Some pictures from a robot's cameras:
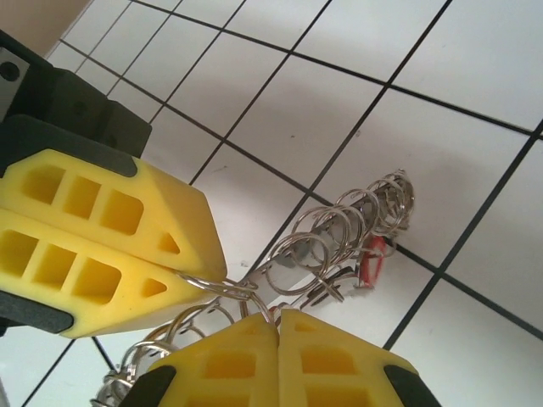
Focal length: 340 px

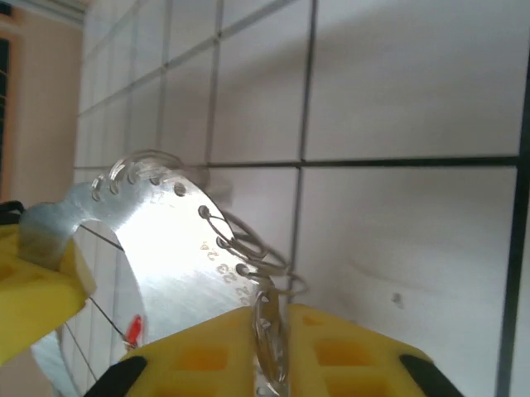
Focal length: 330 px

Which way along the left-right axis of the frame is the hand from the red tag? right
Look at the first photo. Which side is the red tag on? right
